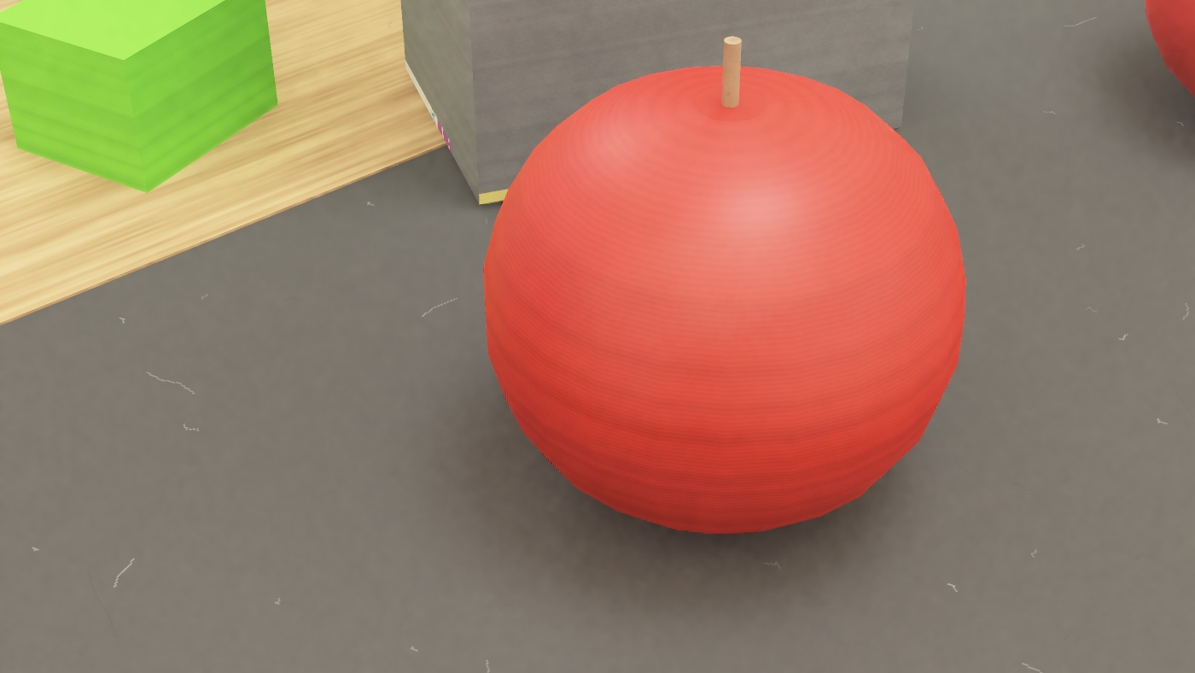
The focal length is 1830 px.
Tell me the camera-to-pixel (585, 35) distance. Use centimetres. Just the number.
35.9

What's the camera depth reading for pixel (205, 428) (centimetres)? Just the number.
31.7

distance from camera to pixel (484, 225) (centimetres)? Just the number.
36.9

